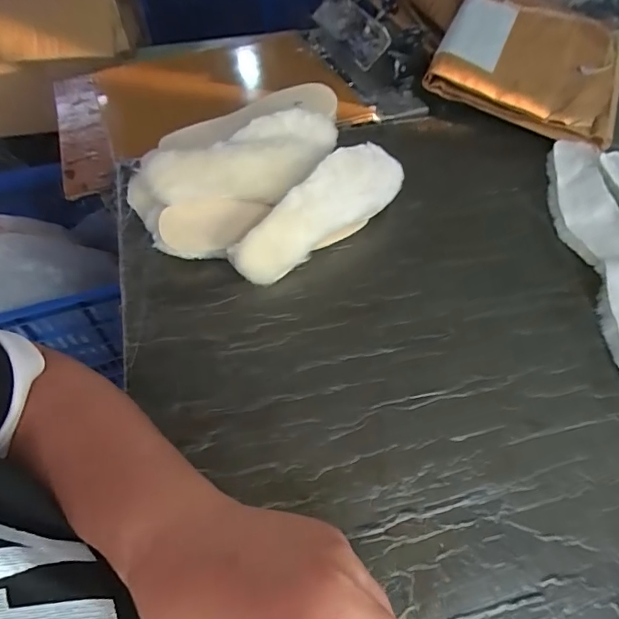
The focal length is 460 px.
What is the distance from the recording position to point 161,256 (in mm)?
542

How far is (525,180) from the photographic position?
0.633 m

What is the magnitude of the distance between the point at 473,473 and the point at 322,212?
0.318 metres

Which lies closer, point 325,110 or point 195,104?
point 325,110

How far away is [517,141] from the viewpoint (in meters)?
0.681

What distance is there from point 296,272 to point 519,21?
0.640 metres

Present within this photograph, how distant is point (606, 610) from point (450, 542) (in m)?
0.124

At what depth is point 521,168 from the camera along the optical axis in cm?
64.9

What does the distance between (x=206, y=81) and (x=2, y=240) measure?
42.9 centimetres

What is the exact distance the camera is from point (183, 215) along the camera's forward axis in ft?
1.722

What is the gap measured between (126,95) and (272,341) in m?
0.658

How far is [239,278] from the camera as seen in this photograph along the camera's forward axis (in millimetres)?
537

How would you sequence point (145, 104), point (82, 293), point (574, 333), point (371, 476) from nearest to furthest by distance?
point (371, 476) → point (574, 333) → point (82, 293) → point (145, 104)

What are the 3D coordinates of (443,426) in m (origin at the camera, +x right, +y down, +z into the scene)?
(0.128, 0.111, 0.428)

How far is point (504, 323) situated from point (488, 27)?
556mm

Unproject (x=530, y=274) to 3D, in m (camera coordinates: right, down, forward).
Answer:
(0.268, -0.042, 0.545)

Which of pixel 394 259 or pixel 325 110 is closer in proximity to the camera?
pixel 394 259

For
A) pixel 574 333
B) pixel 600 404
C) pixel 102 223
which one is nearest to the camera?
pixel 600 404

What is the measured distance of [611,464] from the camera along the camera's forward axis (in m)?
0.405

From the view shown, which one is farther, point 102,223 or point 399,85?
point 102,223

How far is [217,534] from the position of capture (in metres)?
0.200

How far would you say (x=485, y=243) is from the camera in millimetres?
574

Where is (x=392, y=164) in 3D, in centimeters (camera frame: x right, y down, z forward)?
(10.7, -18.6, 59.2)
